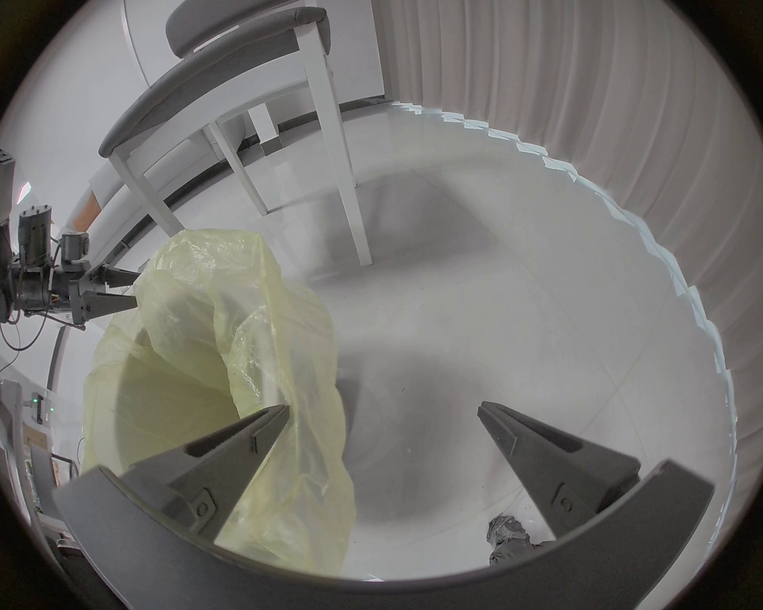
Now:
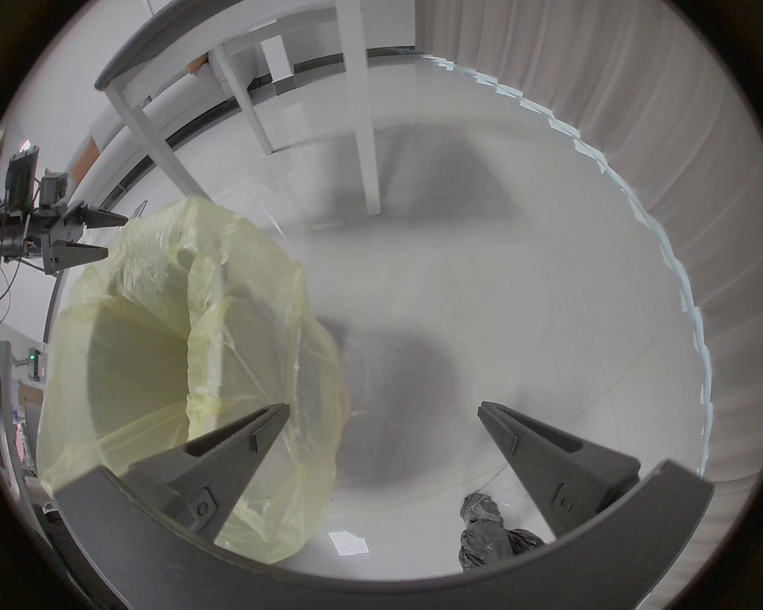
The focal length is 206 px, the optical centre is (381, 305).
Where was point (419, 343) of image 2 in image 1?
[423, 378]
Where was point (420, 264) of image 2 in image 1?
[415, 305]
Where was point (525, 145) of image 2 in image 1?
[497, 175]
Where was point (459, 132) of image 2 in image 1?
[434, 175]
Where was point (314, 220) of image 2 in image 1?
[312, 274]
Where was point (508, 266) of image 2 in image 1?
[496, 293]
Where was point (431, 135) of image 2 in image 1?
[409, 182]
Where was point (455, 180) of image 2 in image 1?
[436, 222]
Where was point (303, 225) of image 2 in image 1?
[303, 280]
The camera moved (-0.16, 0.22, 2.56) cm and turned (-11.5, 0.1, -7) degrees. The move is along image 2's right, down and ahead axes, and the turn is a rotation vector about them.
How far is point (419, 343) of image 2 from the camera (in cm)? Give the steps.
In image 1: (423, 378)
Lens distortion: small
Corrected for the turn = (423, 378) rotated by (11.5, -0.1, 7) degrees = (414, 338)
Shift in x = 414 - 419 = -5 px, too small to triangulate
Estimated depth ≈ 30.9 cm
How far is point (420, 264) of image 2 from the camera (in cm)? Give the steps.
In image 1: (415, 305)
Lens distortion: small
Corrected for the turn = (415, 305) rotated by (11.5, -0.1, 7) degrees = (418, 267)
Shift in y = 267 - 264 = 3 px, too small to triangulate
Estimated depth ≈ 35.2 cm
